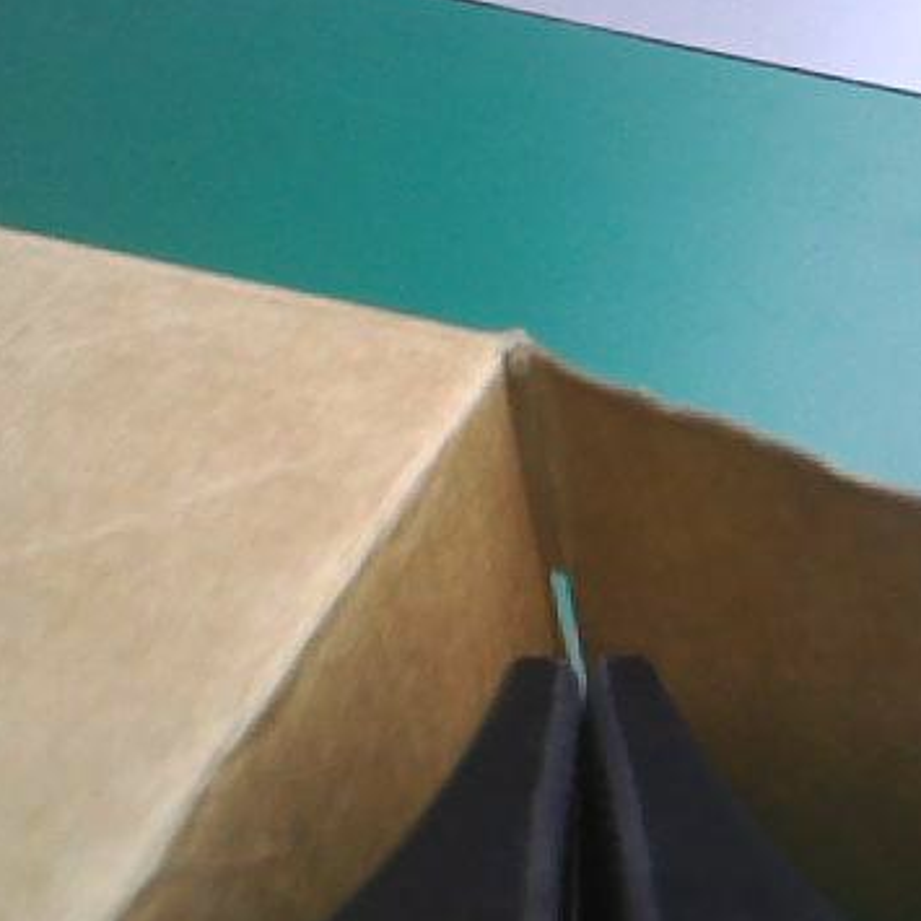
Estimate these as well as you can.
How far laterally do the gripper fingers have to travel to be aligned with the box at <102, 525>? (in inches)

left 1.9 in

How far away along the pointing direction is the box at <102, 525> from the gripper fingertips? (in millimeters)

14 mm

